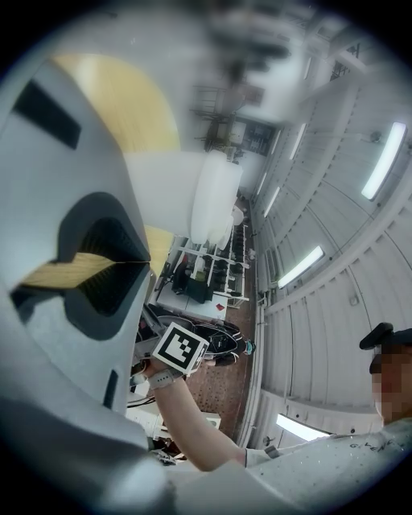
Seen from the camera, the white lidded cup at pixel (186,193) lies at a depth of 8 cm.
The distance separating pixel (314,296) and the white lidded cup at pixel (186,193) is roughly 268 cm.
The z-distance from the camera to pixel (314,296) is 176 cm.
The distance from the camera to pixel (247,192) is 508 cm.
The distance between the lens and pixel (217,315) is 240 cm.
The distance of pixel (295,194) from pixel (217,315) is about 402 cm.
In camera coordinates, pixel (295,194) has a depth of 294 cm.
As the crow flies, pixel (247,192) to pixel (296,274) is 462 cm.
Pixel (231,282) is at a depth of 325 cm.
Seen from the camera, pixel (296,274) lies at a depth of 194 cm.
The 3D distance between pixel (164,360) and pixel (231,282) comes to 321 cm.
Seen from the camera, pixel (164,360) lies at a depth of 15 cm.
